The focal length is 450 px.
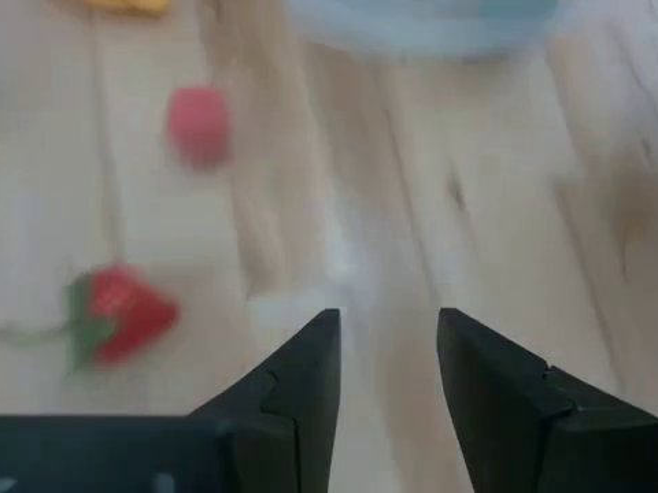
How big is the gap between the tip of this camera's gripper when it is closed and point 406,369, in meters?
0.085

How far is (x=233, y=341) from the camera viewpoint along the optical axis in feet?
0.581

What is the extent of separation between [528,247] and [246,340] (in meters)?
0.136

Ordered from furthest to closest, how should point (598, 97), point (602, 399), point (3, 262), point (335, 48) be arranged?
point (598, 97)
point (335, 48)
point (3, 262)
point (602, 399)

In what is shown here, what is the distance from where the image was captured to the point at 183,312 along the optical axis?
0.579 feet

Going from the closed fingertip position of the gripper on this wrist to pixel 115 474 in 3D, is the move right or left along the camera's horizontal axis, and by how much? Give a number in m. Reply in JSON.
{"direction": "left", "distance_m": 0.033}

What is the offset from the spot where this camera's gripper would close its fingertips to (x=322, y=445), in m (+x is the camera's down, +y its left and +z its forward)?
(0.015, 0.017, -0.031)

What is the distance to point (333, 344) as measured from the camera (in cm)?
8.6

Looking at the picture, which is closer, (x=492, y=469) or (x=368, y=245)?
(x=492, y=469)

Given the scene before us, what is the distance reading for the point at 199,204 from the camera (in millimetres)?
187

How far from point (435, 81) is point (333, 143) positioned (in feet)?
0.210

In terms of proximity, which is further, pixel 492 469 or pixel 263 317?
pixel 263 317

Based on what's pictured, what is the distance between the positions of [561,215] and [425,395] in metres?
0.112

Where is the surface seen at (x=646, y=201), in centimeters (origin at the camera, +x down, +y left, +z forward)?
(-2.3, -16.7, 22.5)

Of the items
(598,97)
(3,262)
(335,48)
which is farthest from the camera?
(598,97)

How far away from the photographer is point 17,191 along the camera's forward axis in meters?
0.177

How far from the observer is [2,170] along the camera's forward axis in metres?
0.178

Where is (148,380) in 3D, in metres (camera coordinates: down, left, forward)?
(0.050, 0.067, 0.169)

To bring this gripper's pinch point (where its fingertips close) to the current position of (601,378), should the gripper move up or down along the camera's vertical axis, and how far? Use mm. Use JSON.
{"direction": "down", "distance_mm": 42}

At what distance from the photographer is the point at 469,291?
198mm

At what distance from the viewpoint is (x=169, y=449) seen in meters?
0.036

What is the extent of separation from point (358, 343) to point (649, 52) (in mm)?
240

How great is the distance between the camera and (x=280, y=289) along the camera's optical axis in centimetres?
18.5

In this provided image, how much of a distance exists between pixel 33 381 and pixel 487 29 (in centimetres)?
21.8

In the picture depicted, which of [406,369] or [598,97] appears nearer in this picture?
[406,369]

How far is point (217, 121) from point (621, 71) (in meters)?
0.225

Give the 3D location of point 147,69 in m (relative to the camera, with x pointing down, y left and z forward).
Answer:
(-0.077, 0.079, 0.197)
